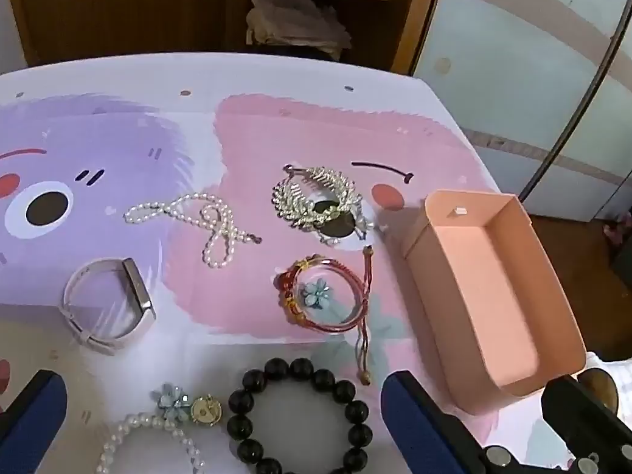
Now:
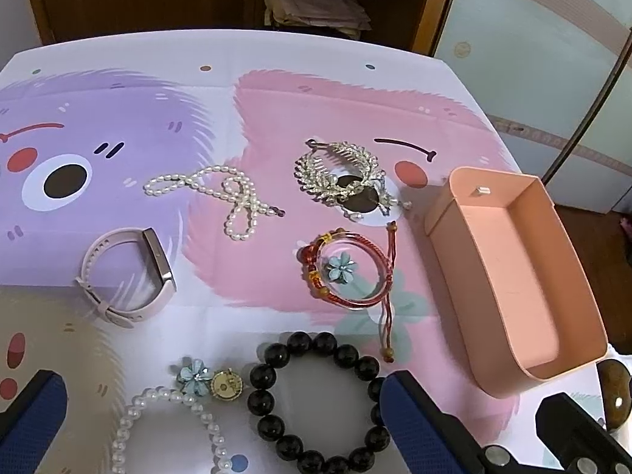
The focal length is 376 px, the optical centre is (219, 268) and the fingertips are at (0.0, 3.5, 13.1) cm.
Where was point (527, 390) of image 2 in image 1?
[505, 406]
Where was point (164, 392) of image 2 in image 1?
[146, 418]
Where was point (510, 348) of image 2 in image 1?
[485, 368]
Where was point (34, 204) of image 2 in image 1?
[17, 231]
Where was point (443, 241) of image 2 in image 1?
[419, 263]
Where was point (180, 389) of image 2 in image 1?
[161, 415]
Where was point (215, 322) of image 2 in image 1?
[194, 349]
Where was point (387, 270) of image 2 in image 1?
[363, 294]
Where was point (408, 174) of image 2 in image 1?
[385, 198]
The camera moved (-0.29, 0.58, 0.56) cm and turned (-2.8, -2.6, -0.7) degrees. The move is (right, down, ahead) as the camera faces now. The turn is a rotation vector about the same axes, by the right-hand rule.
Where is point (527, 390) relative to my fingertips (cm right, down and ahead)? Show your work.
In image 1: (505, 406)
Lens distortion: too large to triangulate
Depth by eye: about 16.8 cm
Right of the camera: about 19.4 cm
Down from the camera: about 7.7 cm
Offset = (right, down, depth) - fingertips = (19.4, 7.7, 16.8) - (0.0, 3.5, 13.1) = (19.4, 4.2, 3.7) cm
Between the fingers? no
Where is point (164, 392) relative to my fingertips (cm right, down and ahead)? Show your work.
In image 1: (146, 418)
Lens distortion: small
Corrected for the turn = (146, 418) rotated by (2.8, 2.6, 0.7) degrees = (163, 395)
Shift in y = 395 - 392 = 3 px, too small to triangulate
Depth by eye: about 19.1 cm
Right of the camera: about -3.0 cm
Down from the camera: about 6.6 cm
Offset = (right, down, depth) - fingertips = (-3.0, 6.6, 19.1) - (0.0, 3.5, 13.1) = (-3.0, 3.1, 6.0) cm
Between the fingers? no
